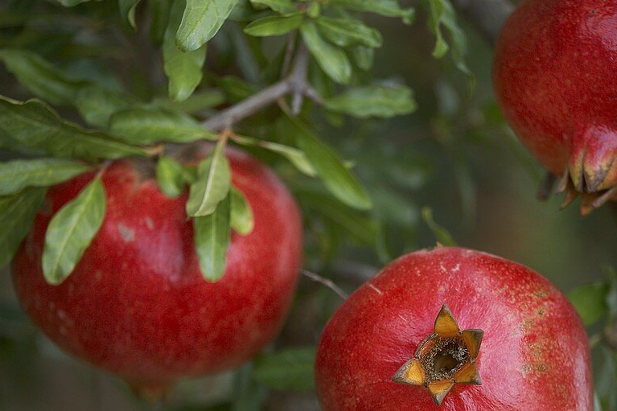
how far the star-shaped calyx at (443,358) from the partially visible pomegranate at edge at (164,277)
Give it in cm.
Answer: 11.9 centimeters
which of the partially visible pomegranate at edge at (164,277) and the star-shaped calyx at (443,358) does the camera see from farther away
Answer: the partially visible pomegranate at edge
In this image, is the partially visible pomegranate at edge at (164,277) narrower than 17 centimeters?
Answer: yes
